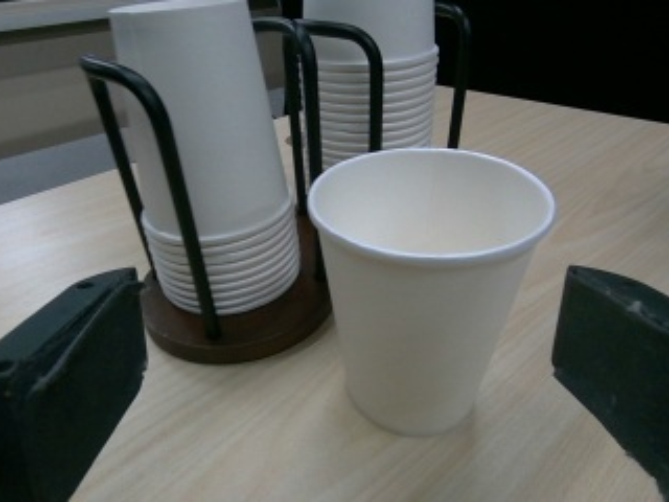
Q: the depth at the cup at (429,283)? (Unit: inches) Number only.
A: 4.9
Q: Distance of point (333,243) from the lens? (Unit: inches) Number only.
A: 5.2
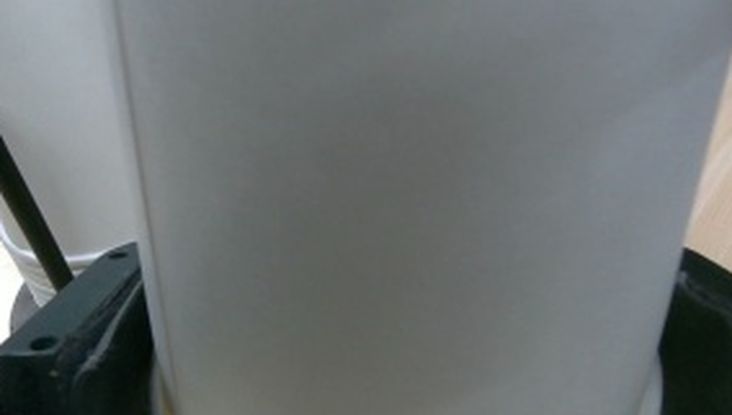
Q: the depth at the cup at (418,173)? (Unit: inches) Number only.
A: 1.8
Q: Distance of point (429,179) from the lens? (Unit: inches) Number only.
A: 1.8
